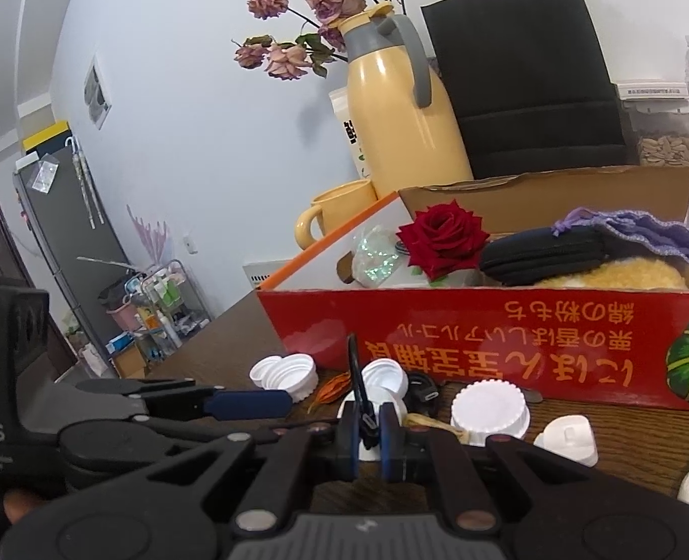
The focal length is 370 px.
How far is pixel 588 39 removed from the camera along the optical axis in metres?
0.331

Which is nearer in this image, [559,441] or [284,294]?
[559,441]

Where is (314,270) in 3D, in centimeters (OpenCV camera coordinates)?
(-2.5, -0.8, 31.3)

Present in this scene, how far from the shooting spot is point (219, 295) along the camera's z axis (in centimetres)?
165.6

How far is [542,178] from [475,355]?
0.750ft

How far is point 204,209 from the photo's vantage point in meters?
1.364

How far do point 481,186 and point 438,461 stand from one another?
0.338 meters

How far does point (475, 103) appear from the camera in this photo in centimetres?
49.9

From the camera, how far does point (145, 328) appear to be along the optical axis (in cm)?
185.7

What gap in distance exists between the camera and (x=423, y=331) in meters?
0.194

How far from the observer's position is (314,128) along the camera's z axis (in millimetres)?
860

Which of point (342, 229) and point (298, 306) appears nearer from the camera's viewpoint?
point (298, 306)

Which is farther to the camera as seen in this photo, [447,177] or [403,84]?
[447,177]

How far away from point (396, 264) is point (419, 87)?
0.796 feet

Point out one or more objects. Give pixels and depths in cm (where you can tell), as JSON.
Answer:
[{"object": "dark pouch", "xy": [543, 256], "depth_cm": 17.4}, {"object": "black cable plug", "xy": [425, 392]}, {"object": "black paper bag", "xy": [523, 70], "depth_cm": 42.4}]

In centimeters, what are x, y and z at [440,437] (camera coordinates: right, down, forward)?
(2.5, 4.0, 8.9)

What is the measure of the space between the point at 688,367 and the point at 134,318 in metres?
2.420

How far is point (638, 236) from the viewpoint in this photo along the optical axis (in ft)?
0.468
